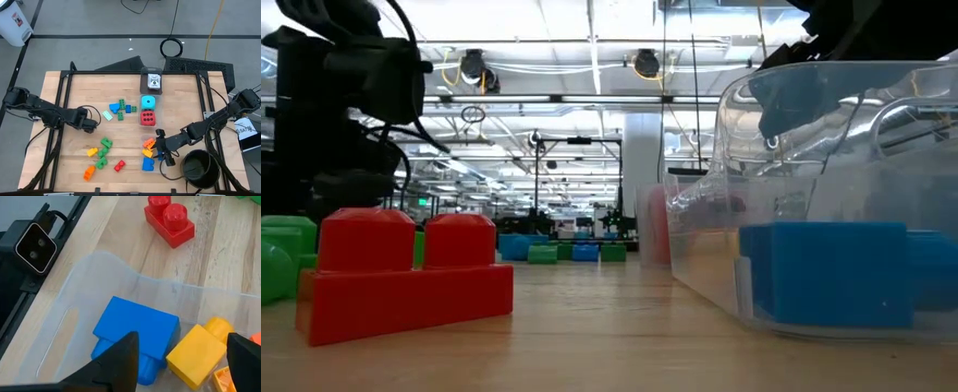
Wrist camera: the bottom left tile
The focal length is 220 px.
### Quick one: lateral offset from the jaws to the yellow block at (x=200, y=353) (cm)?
right by 2 cm

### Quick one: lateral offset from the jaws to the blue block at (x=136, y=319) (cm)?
left by 3 cm

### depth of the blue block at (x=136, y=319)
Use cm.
approx. 19 cm

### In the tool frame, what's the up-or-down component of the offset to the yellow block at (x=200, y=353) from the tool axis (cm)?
down by 4 cm

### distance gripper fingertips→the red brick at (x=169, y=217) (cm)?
approx. 17 cm

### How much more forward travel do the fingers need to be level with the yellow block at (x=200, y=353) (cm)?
approx. 5 cm

